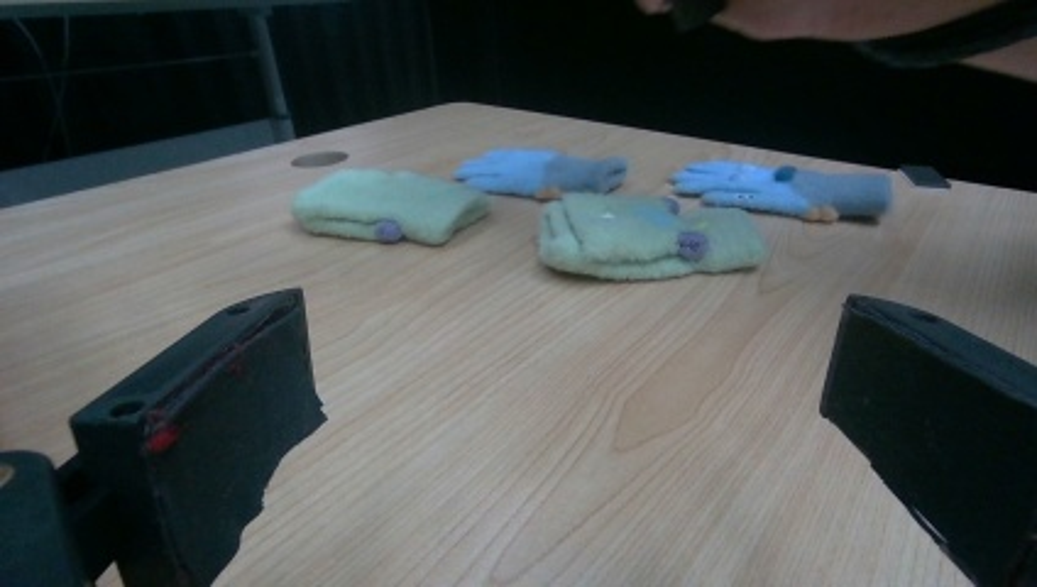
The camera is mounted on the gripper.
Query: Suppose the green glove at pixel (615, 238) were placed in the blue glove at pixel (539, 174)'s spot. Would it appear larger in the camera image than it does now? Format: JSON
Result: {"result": "no"}
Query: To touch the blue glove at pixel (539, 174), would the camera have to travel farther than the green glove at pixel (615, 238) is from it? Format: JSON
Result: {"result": "yes"}
